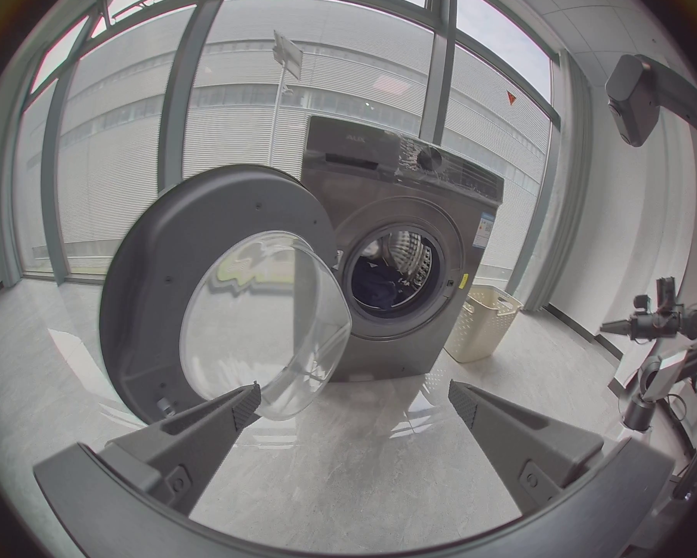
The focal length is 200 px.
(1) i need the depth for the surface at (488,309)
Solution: The depth of the surface at (488,309) is 76.1 centimeters.
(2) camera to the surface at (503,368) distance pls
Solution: Measured from the camera, the surface at (503,368) is 88.4 centimeters away.
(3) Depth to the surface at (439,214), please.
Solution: The camera's distance to the surface at (439,214) comes out to 49.9 centimeters.
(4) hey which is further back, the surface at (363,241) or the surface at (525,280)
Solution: Of the surface at (363,241) and the surface at (525,280), the more remote from the camera is the surface at (525,280).
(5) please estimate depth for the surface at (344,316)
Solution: The z-distance from the camera to the surface at (344,316) is 36.0 centimeters.
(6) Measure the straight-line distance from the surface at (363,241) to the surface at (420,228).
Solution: Measured point to point, the surface at (363,241) and the surface at (420,228) are 15.9 centimeters apart.
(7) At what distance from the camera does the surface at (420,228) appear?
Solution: Looking through the camera, the surface at (420,228) is about 50.9 centimeters away.
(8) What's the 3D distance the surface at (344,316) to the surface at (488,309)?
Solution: Taking depth into account, the surface at (344,316) and the surface at (488,309) are 74.0 centimeters apart.
